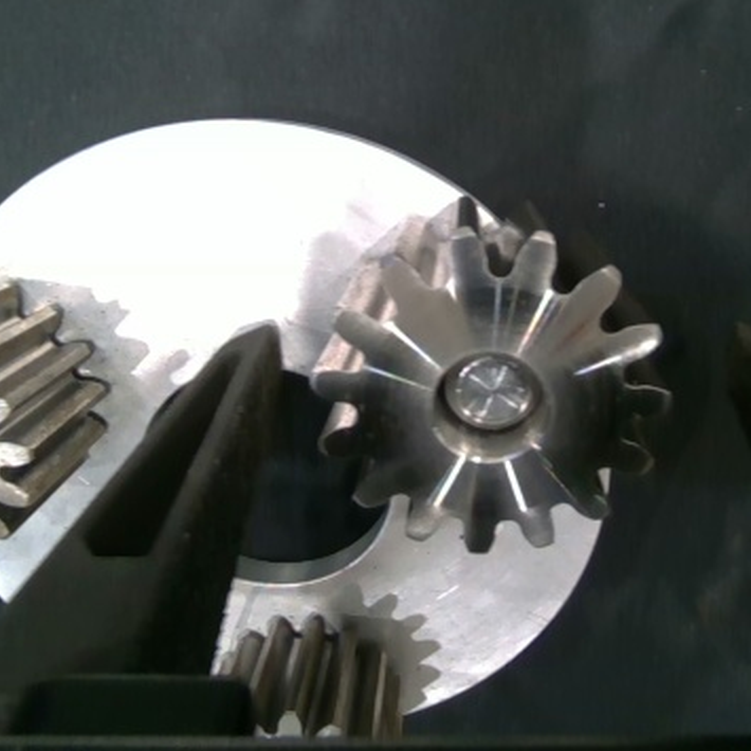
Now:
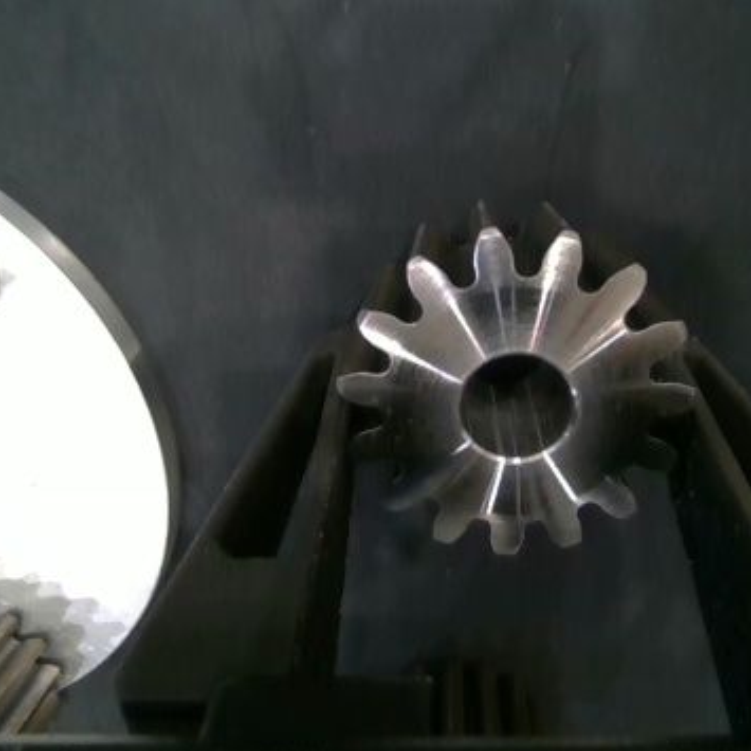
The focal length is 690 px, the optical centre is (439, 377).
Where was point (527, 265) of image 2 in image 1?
on the gripper
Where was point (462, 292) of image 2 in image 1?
moved
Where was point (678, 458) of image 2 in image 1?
on the gripper
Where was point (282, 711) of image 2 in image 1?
on the gripper
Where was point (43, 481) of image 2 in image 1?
hidden
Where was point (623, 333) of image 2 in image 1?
moved
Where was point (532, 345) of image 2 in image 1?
moved
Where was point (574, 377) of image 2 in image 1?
moved
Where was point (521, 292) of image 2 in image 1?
moved
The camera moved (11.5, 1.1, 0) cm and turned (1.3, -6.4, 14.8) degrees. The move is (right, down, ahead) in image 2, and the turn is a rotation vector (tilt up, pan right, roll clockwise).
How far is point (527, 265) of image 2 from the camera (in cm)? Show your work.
Same point in image 1: it moves with the camera, so can't triangulate
Depth by eye ~ 10.1 cm
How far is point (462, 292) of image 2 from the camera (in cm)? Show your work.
Same point in image 1: it moved, so can't triangulate
Depth by eye ~ 9.3 cm
